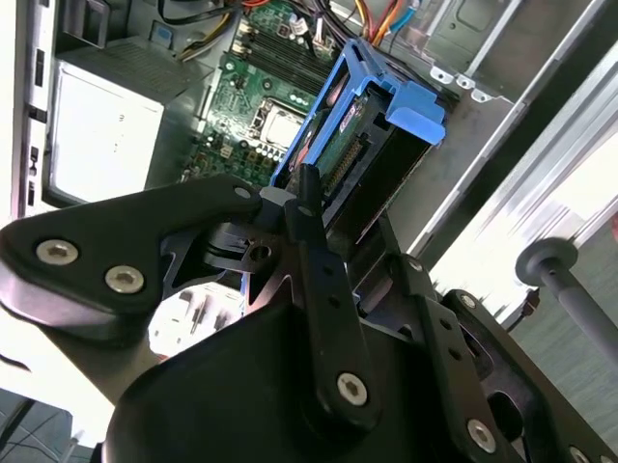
What depth does the camera see the point at <501, 252> at?

Looks like 53.1 cm.

How much farther than the point at <331, 200> is the point at <575, 15> from the camera?

Depth difference is 13.5 cm.

What distance is the point at <575, 404> from the camera at?

Roughly 205.7 cm.

